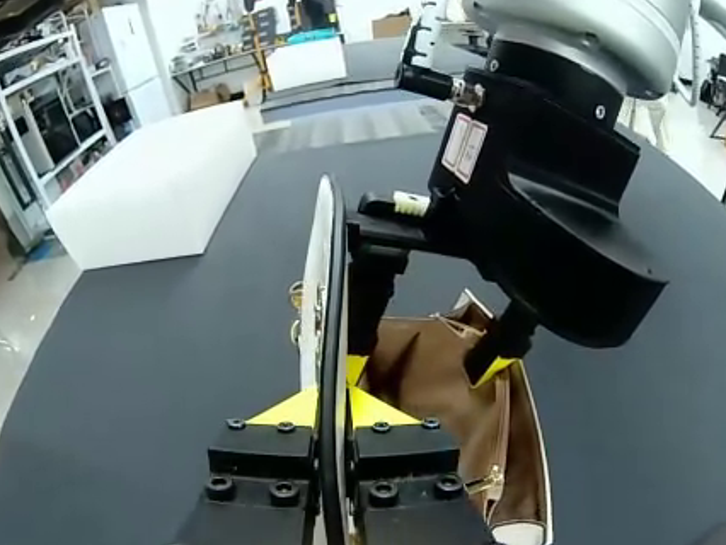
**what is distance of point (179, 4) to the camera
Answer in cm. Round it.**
I'd say 380 cm.

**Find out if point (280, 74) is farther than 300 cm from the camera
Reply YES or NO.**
NO

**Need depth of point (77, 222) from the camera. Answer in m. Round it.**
Approximately 0.49 m.

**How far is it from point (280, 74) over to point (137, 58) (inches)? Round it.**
roughly 154 in

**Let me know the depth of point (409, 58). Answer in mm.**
The depth is 113 mm.

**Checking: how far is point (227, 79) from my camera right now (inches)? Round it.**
Around 181 in.

